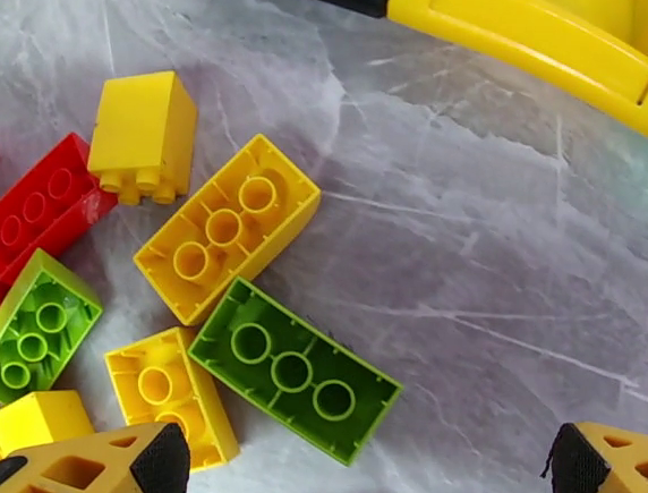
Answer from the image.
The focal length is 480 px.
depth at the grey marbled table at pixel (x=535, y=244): 17 centimetres
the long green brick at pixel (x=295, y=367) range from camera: 15 centimetres
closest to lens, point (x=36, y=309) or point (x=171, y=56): Point (x=36, y=309)
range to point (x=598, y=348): 16 centimetres
